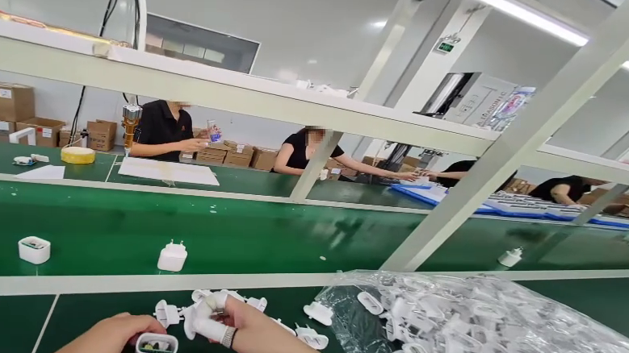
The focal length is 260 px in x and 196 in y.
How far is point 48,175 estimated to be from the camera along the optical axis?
565 mm

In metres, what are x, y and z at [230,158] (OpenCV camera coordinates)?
(-1.246, -0.371, 3.913)

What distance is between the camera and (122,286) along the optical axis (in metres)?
0.347

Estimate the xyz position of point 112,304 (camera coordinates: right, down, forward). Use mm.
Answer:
(-331, 300, 357)

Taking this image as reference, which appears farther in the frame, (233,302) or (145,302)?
(145,302)

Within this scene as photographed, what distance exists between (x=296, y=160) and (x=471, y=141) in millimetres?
1157

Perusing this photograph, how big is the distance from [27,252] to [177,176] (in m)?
0.602

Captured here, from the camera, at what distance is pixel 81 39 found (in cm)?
19.0

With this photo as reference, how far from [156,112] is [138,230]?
750 mm

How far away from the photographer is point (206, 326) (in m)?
0.262

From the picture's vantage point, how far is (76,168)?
2.347 ft

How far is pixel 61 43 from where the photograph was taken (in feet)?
0.595

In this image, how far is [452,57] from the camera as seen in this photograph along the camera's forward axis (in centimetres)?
522.9

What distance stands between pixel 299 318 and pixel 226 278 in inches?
5.70

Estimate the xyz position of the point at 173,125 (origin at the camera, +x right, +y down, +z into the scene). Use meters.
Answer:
(-0.692, -0.353, 1.181)

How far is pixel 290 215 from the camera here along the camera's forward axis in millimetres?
1142

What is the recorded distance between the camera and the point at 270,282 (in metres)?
0.476

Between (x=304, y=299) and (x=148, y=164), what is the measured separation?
2.758 feet

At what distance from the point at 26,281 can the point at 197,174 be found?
2.378ft
